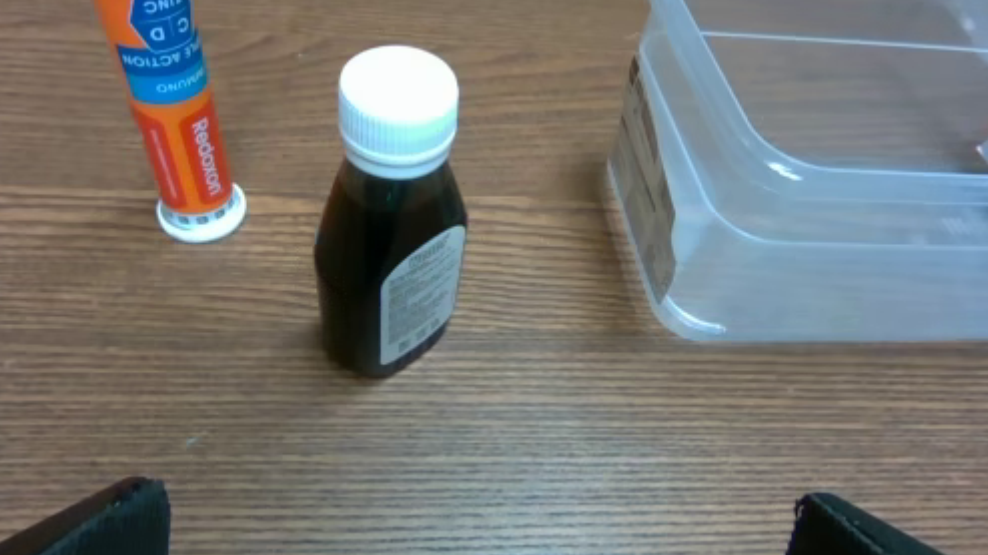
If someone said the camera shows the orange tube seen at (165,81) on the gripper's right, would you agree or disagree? disagree
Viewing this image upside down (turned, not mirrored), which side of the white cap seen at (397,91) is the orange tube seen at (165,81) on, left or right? right
